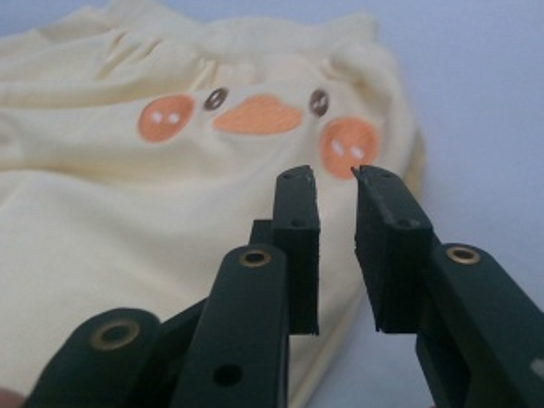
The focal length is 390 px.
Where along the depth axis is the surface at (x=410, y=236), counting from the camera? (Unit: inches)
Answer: Approximately 3.0 in
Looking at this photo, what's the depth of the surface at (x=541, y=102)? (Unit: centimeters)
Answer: Approximately 19.9 cm
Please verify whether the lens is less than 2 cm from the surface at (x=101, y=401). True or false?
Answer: False
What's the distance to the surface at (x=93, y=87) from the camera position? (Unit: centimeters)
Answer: Approximately 20.6 cm
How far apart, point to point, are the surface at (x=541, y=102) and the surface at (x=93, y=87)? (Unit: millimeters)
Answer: Approximately 239 mm
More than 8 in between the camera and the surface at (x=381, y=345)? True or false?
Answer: False
